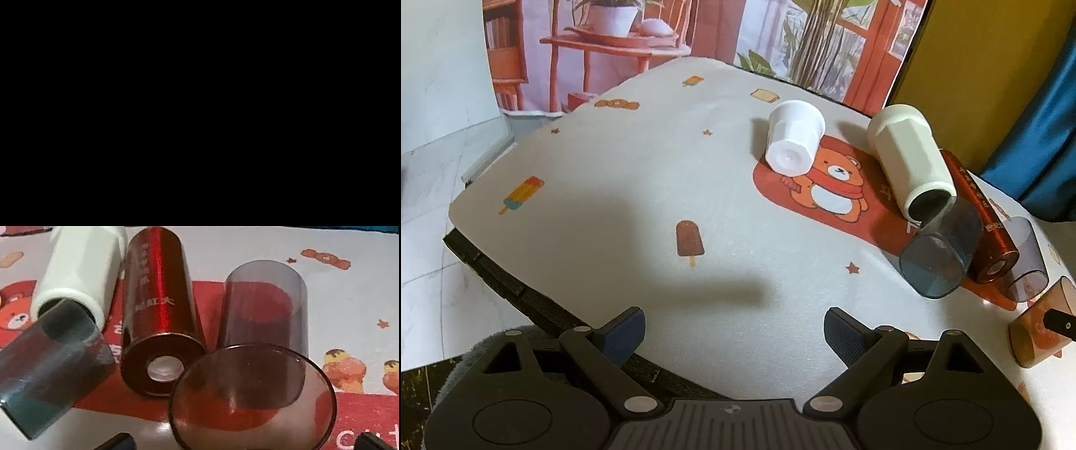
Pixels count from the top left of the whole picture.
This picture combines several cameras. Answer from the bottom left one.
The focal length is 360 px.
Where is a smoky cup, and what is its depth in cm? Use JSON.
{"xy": [265, 309], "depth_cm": 23.4}
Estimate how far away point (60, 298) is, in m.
0.260
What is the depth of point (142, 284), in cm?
27.0
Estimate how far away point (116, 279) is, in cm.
33.2
